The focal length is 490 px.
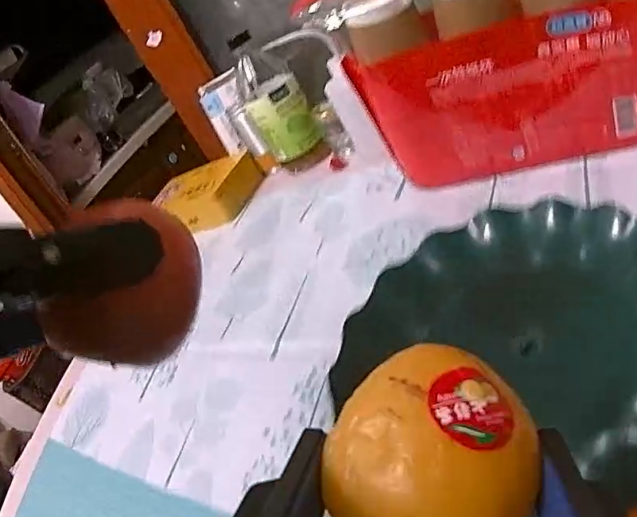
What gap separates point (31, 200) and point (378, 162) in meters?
1.058

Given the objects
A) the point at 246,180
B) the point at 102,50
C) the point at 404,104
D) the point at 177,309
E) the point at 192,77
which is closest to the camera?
the point at 177,309

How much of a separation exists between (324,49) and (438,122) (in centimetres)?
25.0

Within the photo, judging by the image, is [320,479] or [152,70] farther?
[152,70]

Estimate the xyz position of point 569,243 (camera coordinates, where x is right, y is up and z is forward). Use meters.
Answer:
(0.170, 0.013, 0.300)

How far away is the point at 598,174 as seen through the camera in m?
0.351

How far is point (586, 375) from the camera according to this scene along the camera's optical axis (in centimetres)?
23.1

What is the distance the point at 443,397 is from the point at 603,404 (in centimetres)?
17.4

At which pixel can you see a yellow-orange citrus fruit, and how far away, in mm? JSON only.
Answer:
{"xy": [429, 466], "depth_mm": 89}

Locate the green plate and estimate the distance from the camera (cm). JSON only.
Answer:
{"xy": [627, 323], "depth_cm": 23.8}

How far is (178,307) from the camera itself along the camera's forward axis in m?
0.157

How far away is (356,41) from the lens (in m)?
0.356

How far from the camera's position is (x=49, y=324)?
0.152m

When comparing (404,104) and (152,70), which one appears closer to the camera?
(404,104)

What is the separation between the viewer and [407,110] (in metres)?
0.382

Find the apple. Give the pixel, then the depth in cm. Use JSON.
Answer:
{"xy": [142, 291], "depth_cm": 15.0}

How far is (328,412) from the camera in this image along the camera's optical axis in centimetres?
32.0

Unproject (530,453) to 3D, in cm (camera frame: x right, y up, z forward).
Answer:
(4.6, -4.3, 9.3)

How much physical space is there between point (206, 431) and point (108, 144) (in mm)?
1386

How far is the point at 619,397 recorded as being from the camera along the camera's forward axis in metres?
0.209
